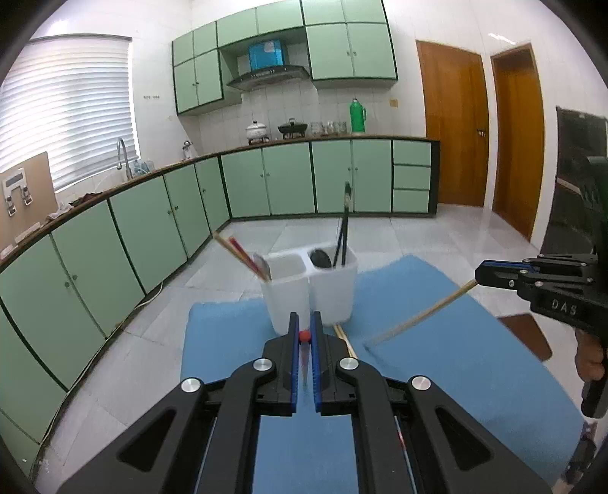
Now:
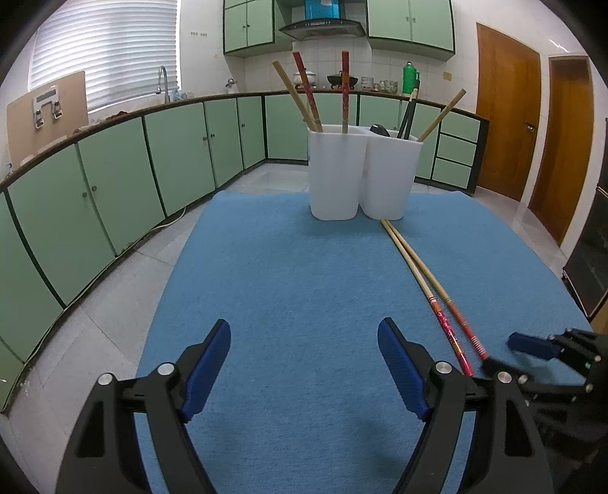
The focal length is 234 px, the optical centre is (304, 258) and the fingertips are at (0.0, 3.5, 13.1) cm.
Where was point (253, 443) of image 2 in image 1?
out of view
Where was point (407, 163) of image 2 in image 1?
[346, 282]
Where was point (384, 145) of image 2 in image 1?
[324, 278]
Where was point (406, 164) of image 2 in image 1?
[345, 283]
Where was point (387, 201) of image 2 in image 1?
[334, 311]
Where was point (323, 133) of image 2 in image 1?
[272, 281]
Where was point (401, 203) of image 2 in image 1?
[347, 307]
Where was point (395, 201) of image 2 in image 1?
[340, 310]
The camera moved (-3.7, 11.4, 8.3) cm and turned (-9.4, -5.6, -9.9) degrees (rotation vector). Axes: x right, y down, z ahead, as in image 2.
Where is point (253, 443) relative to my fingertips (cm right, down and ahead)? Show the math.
Same point in image 1: out of view, so can't triangulate
Depth ≈ 11.1 cm
Right of the camera ≈ -3.2 cm
Down from the camera ≈ 11.7 cm
From the fingertips = (right, down, depth) − fingertips = (-3.2, 11.7, 11.1) − (0.0, 3.5, 13.1) = (-3.2, 8.2, -2.0) cm
Between the fingers? no
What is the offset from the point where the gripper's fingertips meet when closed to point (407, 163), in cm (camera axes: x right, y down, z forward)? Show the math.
Same point in image 1: (346, 282)
Lens distortion: too large to triangulate
Depth ≈ 25.8 cm
Right of the camera ≈ 13.1 cm
Down from the camera ≈ -12.1 cm
From the fingertips = (right, down, depth) − fingertips = (13.1, -12.1, 25.8) − (0.0, 3.5, 13.1) = (13.1, -15.6, 12.7) cm
Between the fingers? no
